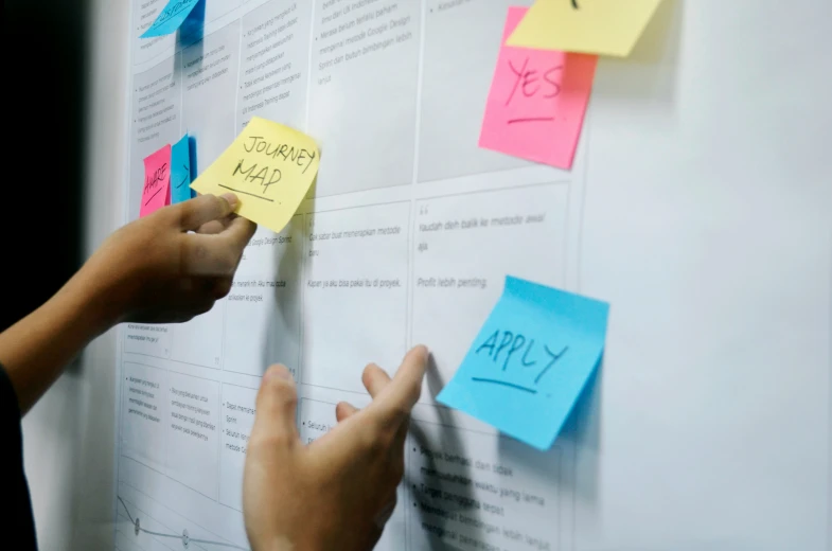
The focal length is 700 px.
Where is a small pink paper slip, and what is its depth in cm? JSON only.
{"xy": [536, 101], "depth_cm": 36.9}
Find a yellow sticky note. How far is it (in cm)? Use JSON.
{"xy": [264, 172], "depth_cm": 51.8}
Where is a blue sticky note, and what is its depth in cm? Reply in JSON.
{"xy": [530, 361], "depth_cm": 35.8}
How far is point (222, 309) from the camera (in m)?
0.58
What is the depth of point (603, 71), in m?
0.35
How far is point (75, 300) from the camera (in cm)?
54.4
